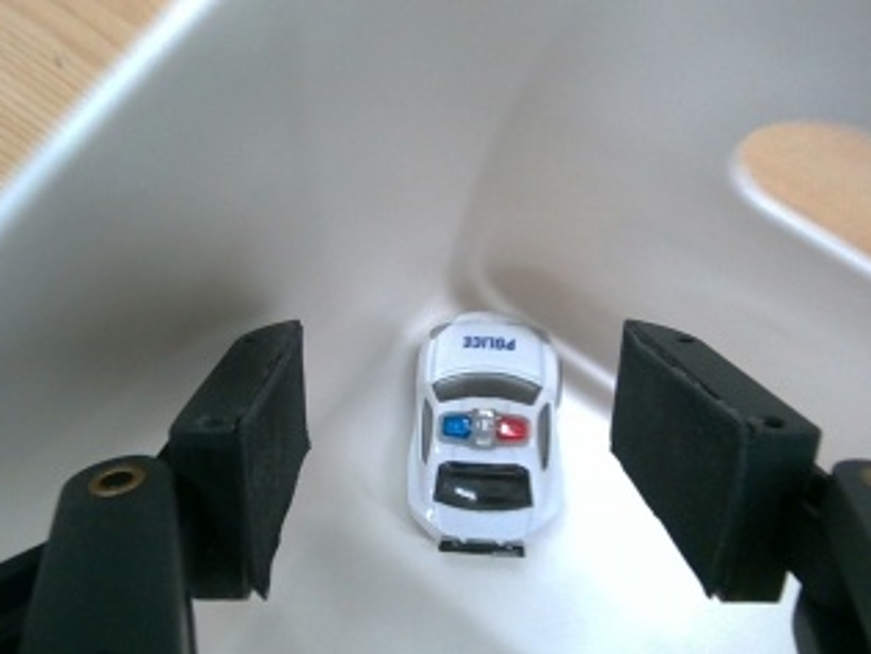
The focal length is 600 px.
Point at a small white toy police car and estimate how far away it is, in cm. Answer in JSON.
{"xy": [480, 467], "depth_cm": 14.7}
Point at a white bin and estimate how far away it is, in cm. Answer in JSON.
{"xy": [356, 166], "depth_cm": 9.1}
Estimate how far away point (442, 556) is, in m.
0.176
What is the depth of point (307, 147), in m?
0.077
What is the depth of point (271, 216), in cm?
8.1
